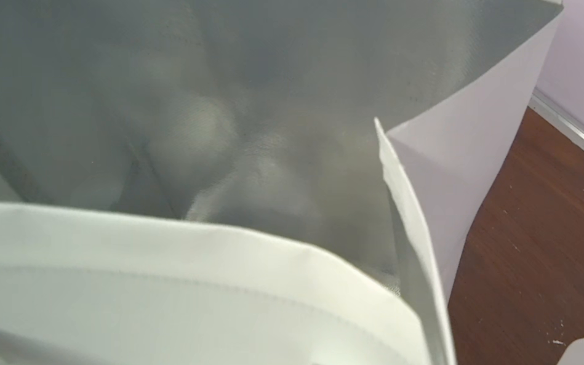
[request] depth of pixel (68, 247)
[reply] 0.103 m from the camera.
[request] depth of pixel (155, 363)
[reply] 0.125 m from the camera.
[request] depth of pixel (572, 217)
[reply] 0.370 m from the camera.
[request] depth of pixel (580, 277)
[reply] 0.334 m from the camera.
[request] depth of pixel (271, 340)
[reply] 0.108 m from the camera.
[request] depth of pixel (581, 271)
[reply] 0.336 m from the camera.
